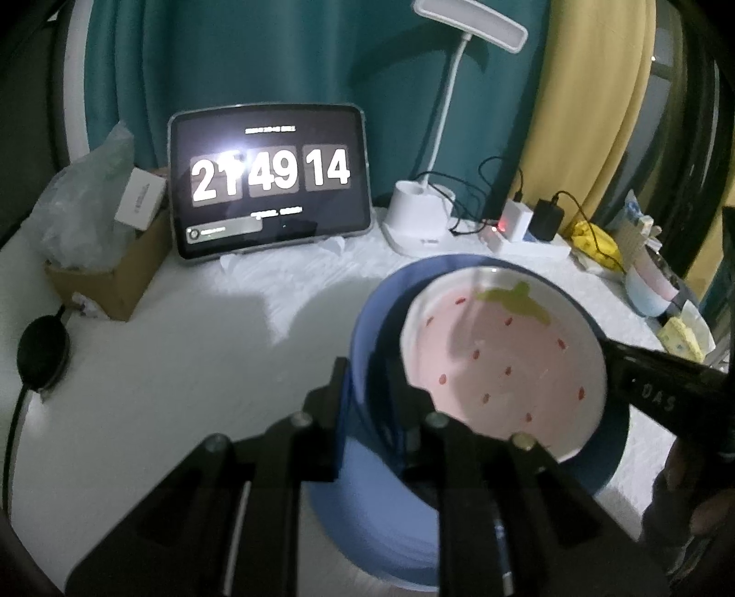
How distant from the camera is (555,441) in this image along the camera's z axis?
0.105 m

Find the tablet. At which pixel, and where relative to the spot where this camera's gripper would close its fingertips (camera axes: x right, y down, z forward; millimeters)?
(271, 184), offset (-107, -164, 164)

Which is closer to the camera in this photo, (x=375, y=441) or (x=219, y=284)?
(x=375, y=441)

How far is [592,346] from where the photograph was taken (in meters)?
0.124

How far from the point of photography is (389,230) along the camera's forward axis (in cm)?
38.5

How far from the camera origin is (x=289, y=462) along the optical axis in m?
0.060

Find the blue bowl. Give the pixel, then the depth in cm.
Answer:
(368, 322), 13.7 cm

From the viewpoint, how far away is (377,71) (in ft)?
0.967

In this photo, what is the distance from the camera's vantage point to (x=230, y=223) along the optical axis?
0.283m

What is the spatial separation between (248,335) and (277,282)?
7.5 cm

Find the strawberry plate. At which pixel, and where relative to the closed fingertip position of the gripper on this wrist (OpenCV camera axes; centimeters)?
[501, 363], offset (9.0, 1.0, 3.8)

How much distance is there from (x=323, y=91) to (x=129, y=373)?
0.409m

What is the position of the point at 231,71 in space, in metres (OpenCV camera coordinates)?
(-0.175, -0.293, 0.248)

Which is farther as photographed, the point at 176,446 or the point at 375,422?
the point at 176,446

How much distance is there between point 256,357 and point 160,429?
103 mm

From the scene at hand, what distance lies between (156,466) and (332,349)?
17.7 centimetres

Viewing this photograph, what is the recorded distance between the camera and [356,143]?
0.328 meters

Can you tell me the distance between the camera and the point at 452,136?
0.351m

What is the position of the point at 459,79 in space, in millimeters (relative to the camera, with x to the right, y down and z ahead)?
(125, -291, 279)

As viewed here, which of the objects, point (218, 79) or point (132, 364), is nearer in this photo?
point (132, 364)

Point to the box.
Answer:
(115, 276)
